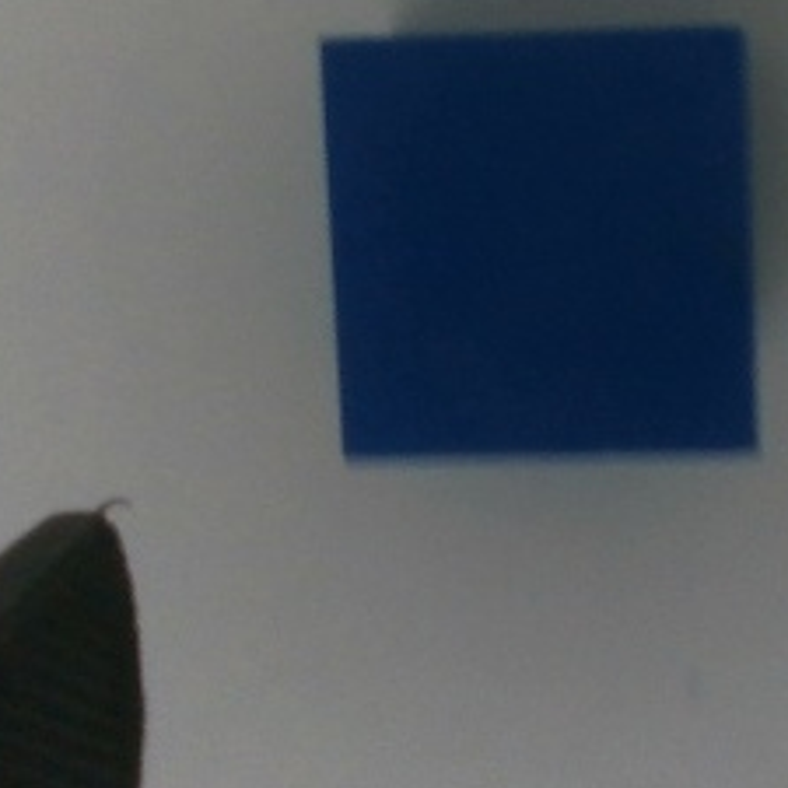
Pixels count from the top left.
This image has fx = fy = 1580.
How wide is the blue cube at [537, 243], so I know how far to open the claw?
Looks like 5.1 centimetres.
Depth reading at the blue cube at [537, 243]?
The blue cube at [537, 243] sits about 18.7 centimetres away.
